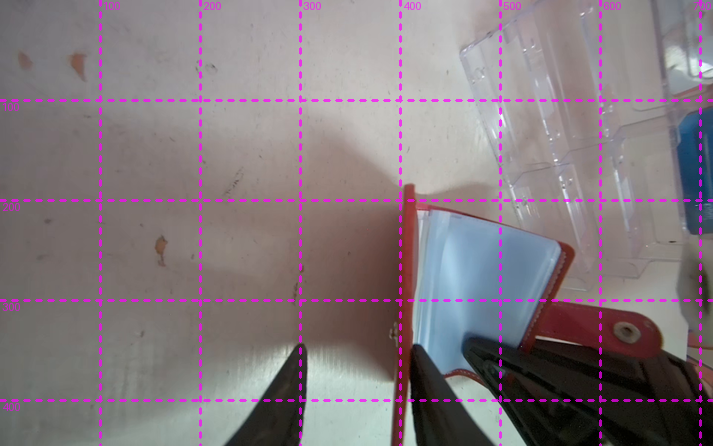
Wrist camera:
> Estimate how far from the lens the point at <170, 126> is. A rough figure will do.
Estimated at 96mm.
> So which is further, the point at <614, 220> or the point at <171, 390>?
Looks like the point at <614, 220>.
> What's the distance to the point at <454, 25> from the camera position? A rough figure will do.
The camera is 162mm from the point at <454, 25>.
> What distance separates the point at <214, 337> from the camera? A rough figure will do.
105mm or so.
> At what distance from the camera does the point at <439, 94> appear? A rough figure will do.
Roughly 157mm.
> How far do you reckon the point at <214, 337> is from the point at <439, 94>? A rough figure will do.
Straight line: 172mm.
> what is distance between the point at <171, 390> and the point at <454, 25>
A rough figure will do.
Estimated: 236mm.
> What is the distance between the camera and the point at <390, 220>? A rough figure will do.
Maybe 142mm.
